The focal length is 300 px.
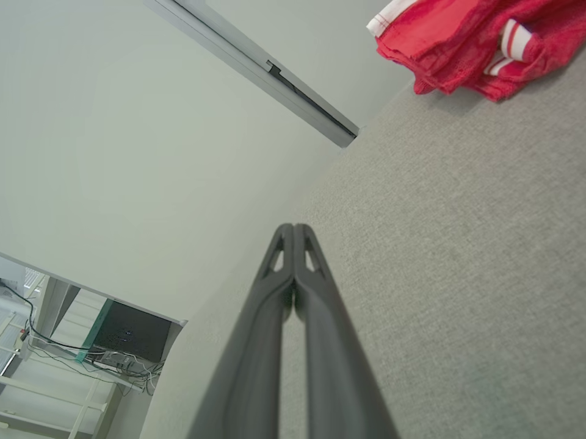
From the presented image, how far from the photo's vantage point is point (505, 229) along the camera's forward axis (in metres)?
0.174

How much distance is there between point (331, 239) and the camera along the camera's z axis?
0.323 meters

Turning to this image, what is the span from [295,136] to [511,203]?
58.4 cm

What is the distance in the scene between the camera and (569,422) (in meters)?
0.117

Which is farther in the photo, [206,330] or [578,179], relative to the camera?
[206,330]

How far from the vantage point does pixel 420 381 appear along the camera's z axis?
175 mm

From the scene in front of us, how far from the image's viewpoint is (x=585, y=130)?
0.529ft

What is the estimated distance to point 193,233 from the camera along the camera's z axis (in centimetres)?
92.0

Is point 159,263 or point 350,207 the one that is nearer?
point 350,207

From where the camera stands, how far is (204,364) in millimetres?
463

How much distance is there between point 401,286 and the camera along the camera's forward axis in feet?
0.708

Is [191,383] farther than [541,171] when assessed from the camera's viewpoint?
Yes

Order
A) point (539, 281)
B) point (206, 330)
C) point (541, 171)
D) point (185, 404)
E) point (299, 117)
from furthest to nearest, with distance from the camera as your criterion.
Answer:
point (299, 117) → point (206, 330) → point (185, 404) → point (541, 171) → point (539, 281)

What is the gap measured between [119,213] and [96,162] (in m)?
0.168

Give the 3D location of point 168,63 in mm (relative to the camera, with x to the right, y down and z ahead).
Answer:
(-260, -328, 618)

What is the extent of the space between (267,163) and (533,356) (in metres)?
0.681

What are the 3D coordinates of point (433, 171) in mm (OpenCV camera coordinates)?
(116, -40, 244)

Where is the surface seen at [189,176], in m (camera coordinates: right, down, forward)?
(-0.274, -0.115, 0.791)

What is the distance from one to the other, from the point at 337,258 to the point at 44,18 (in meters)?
0.742

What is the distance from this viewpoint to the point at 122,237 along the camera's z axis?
3.068ft

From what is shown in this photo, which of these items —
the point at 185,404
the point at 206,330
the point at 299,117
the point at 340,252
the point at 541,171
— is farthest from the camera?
the point at 299,117

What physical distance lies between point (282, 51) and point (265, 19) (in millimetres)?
63
